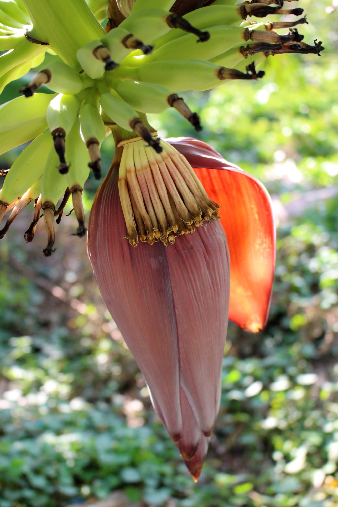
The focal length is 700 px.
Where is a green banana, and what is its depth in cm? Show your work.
Pixel: (213, 44)
Edges: (144, 57), (292, 34)
Size in the image = sqrt((292 - 144)^2 + (57 - 34)^2) = 150 px
Actual size: about 9.6 cm
Depth = focal length * actual size / size in the image = 700 * 9.6 / 150 = 44.8 cm
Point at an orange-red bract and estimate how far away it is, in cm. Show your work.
Pixel: (239, 230)
Edges: (206, 143), (263, 326)
Size in the image = sqrt((263 - 206)^2 + (326 - 143)^2) = 192 px
Actual size: about 15.4 cm
Depth = focal length * actual size / size in the image = 700 * 15.4 / 192 = 56.1 cm
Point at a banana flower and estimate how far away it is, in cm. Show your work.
Pixel: (186, 292)
Edges: (194, 477), (201, 143)
Size in the image = sqrt((201 - 194)^2 + (477 - 143)^2) = 334 px
Actual size: about 23.0 cm
Depth = focal length * actual size / size in the image = 700 * 23.0 / 334 = 48.2 cm
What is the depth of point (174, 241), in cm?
47.5
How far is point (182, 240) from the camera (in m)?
0.477
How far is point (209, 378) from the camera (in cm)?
48.8
